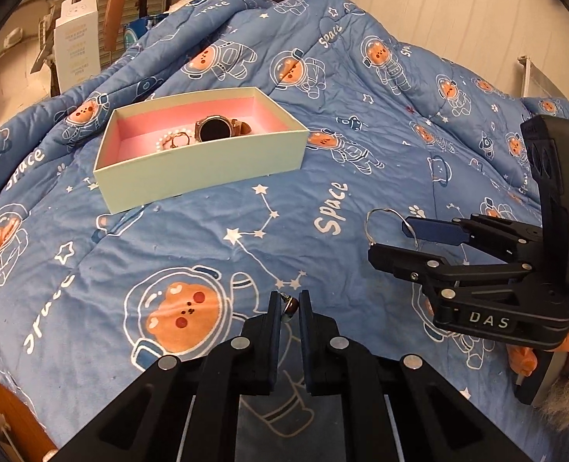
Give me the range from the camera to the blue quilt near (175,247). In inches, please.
6.3 in
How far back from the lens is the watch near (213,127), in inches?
9.3 in
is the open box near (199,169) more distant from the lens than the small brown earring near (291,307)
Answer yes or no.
yes
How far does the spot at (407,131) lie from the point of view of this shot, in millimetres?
382 mm
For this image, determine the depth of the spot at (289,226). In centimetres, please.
19.0 cm
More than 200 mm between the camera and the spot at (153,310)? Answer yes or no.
no
